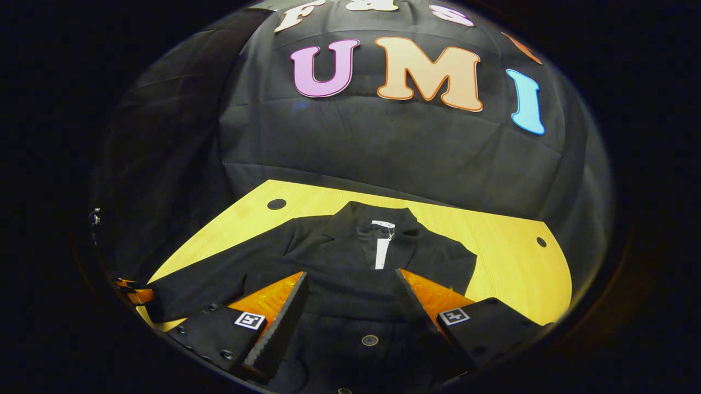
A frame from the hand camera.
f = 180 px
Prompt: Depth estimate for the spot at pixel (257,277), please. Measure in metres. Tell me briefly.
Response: About 0.233 m.

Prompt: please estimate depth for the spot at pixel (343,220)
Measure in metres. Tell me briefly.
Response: About 0.376 m from the camera.

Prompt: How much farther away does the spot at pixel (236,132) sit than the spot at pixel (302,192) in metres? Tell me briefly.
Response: It's 0.179 m deeper.

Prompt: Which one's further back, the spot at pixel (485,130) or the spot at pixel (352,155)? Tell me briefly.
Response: I think the spot at pixel (352,155).

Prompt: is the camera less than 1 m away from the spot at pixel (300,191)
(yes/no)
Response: Yes

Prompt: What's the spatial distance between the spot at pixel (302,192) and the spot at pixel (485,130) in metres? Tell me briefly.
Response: I'd say 0.621 m.

